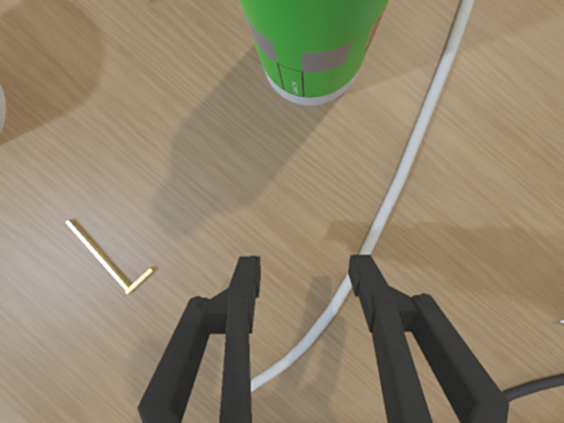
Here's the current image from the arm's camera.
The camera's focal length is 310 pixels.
Report the depth value at the hex key at (107, 262). Give it in centimetres. A rough figure will do. -> Along the camera's viewing axis, the hex key at (107, 262) is 20cm out.
distance from camera to point (185, 82) in centimetres? A rough figure will do. -> From the lens, point (185, 82) is about 19cm away.
Find out if point (297, 305) is farther than 8cm from the camera
(Y/N) -> Y
Point (449, 302) is how far from the camera in centimetres? A rough figure will do. -> Point (449, 302) sits 18cm from the camera.
Distance, point (449, 302) to the hex key at (107, 262) in centimetres? A rough figure will do. -> Point (449, 302) and the hex key at (107, 262) sit about 21cm from each other.
Measure how far point (220, 71) and point (98, 99) are from each other. Give it in centimetres. A rough figure will do. -> The estimated distance from point (98, 99) to point (220, 71) is 8cm.
